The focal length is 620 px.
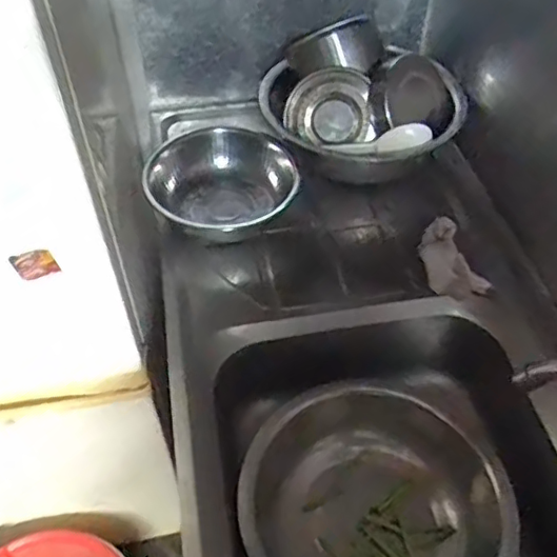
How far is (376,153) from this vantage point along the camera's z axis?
1029 mm

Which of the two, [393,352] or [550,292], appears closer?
[550,292]

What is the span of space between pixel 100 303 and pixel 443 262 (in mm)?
485

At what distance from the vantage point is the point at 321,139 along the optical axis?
104.8 cm

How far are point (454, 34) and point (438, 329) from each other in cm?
56.7

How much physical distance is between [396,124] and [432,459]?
529mm

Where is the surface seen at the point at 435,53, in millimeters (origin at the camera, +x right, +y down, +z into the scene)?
(313, -449, 1235)

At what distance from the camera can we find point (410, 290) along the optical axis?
3.116 feet

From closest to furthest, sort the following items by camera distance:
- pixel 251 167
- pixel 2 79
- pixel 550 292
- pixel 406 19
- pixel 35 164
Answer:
pixel 2 79 < pixel 35 164 < pixel 550 292 < pixel 251 167 < pixel 406 19

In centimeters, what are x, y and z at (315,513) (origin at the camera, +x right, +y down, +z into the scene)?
(5.2, 33.1, 87.3)

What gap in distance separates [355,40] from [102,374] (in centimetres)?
68.0

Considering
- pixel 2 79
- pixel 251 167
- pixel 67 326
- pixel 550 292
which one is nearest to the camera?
pixel 2 79

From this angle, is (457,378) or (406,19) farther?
(406,19)

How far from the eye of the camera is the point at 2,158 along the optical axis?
1.845 ft

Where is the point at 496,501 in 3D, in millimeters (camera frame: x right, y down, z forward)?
(281, 288, 805)

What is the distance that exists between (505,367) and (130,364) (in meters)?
0.53

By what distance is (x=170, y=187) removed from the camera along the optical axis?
992 millimetres

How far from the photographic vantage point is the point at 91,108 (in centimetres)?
123.7

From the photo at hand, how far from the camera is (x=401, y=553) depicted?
0.85m

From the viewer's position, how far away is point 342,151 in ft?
3.39

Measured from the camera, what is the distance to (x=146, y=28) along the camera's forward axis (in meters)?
1.09

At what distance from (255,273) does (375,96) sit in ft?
1.17
